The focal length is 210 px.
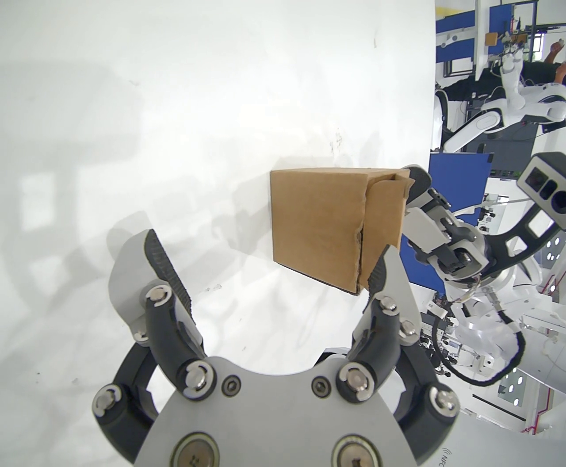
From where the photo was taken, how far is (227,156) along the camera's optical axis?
0.14m

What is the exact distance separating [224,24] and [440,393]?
20.3 cm

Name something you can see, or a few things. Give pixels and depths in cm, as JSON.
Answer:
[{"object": "carton", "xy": [316, 225], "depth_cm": 15.2}]

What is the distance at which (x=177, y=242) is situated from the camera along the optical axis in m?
0.13

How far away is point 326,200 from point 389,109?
0.26 m

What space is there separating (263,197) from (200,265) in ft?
0.23

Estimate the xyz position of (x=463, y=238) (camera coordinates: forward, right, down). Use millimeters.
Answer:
(178, 165, -1)

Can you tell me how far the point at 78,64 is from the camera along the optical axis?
81 mm

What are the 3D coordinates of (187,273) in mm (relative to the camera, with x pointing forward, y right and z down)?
(141, -59, 23)

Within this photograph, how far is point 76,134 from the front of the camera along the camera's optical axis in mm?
87

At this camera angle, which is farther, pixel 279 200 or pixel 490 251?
pixel 490 251

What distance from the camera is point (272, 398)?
0.06m

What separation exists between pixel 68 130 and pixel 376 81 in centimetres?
31.1

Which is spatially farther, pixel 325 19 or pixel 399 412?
pixel 325 19

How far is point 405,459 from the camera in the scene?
0.04m

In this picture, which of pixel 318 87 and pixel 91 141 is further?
pixel 318 87

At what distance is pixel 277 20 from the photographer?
0.463 feet

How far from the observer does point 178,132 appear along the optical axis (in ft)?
0.38
